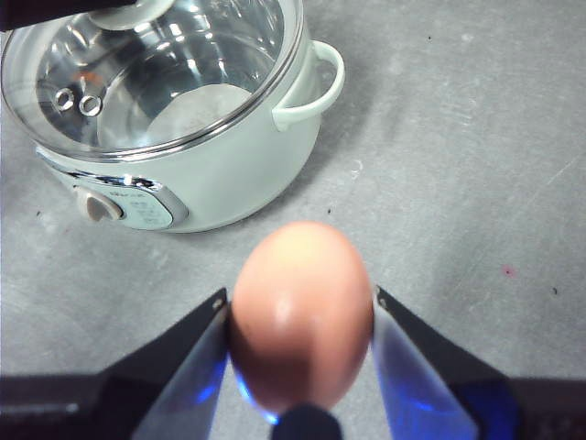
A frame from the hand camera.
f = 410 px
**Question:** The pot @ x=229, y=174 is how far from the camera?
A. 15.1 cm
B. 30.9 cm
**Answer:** B.

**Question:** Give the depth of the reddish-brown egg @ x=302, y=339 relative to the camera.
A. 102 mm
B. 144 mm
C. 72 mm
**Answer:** A.

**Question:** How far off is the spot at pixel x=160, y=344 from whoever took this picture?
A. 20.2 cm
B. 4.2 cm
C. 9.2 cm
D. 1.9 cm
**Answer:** C.

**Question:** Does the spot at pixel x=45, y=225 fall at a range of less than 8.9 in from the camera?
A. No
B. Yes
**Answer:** A.

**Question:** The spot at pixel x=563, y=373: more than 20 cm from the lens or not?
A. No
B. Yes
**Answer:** B.

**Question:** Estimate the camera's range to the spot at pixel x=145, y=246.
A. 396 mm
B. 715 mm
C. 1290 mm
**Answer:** A.

